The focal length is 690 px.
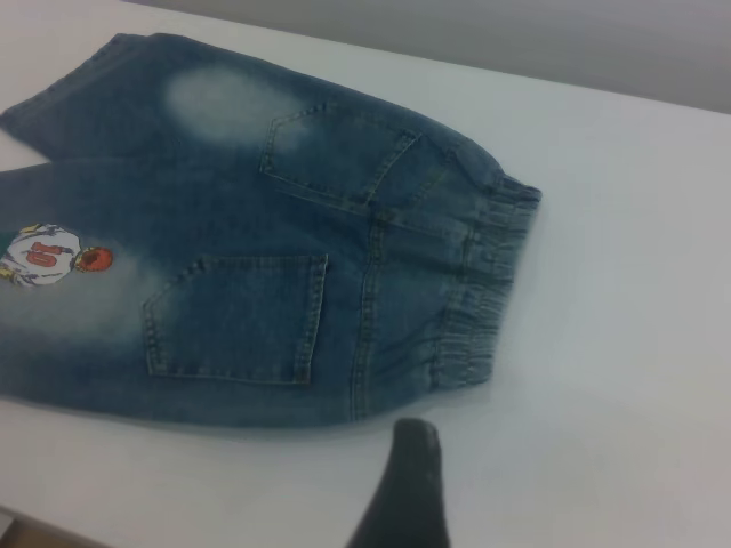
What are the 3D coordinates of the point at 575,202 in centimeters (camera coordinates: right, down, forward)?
(18.8, -6.8, 61.0)

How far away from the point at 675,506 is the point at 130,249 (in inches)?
17.18

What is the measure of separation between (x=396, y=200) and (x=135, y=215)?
0.732 ft

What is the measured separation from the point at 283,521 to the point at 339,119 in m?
0.391

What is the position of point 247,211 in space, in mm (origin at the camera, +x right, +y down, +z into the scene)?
(-97, -59, 597)

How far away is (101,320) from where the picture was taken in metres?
0.522

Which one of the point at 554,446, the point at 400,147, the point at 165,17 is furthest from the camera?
the point at 165,17

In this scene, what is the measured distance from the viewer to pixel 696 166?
0.643m

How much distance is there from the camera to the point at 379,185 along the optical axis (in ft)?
2.017

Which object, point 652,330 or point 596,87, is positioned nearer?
point 652,330

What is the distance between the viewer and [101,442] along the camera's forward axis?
1.520 feet

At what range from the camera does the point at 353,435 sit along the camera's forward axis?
463mm

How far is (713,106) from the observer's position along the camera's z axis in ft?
2.417

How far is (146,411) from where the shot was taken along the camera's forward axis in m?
0.475

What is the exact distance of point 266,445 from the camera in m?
0.459

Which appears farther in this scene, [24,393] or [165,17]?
[165,17]

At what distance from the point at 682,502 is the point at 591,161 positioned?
1.079 feet

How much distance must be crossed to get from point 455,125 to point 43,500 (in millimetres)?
486

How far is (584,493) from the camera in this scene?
0.438 meters

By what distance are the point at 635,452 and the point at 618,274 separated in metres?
0.154

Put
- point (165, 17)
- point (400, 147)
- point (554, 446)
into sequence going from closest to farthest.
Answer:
point (554, 446), point (400, 147), point (165, 17)

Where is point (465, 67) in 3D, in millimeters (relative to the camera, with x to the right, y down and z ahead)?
(115, -231, 761)

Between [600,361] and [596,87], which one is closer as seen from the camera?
[600,361]
